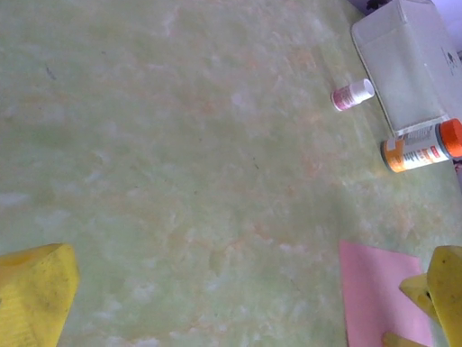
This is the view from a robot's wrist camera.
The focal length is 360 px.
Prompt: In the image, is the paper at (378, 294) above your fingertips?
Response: No.

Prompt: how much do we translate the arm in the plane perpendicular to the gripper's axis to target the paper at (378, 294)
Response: Right 0.151 metres, down 0.301 metres.

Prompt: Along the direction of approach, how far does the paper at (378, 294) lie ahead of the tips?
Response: 0.204 metres.

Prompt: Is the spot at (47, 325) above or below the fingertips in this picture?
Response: Below.

